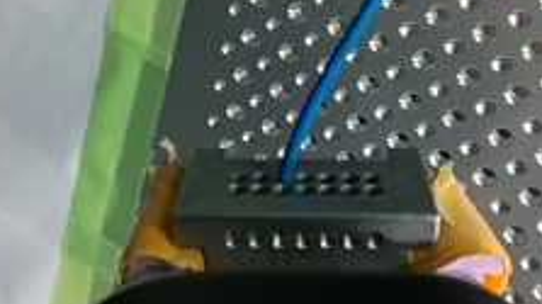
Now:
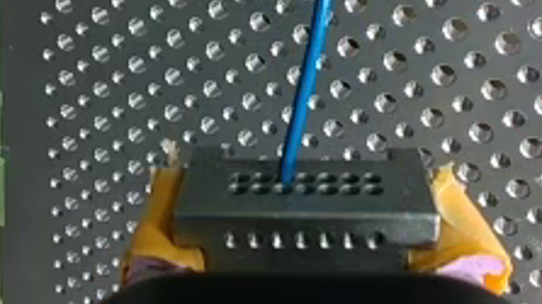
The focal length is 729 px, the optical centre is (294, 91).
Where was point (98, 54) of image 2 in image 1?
[267, 127]
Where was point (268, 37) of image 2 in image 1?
[461, 133]
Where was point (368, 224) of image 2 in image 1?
moved
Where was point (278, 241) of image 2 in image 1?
moved
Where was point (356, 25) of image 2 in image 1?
out of view
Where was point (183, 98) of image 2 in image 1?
hidden
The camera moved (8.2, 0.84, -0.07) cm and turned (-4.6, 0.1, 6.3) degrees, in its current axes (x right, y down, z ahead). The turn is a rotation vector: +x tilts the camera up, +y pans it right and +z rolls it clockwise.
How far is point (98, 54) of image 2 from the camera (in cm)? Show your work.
In image 1: (267, 127)
Lens distortion: small
Corrected for the turn = (267, 127) rotated by (4.6, -0.1, -6.3) degrees = (267, 71)
Parallax in x = 267 - 98 = 169 px
Pixels from centre = 267 - 294 = -27 px
Depth = (focal length * move right - pixels from centre * move ahead) / parallax = (729 * 8.2 - (-27) * (-0.07)) / 169 = (5977.8 - 1.89) / 169 = 5975.91 / 169 = 35.4 cm
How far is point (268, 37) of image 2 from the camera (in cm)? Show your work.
In image 1: (461, 133)
Lens distortion: small
Corrected for the turn = (461, 133) rotated by (4.6, -0.1, -6.3) degrees = (460, 56)
Parallax in x = 460 - 268 = 192 px
Pixels from centre = 460 - 294 = 166 px
Depth = (focal length * move right - pixels from centre * move ahead) / parallax = (729 * 8.2 - 166 * (-0.07)) / 192 = (5977.8 - (-11.62)) / 192 = 5989.42 / 192 = 31.2 cm
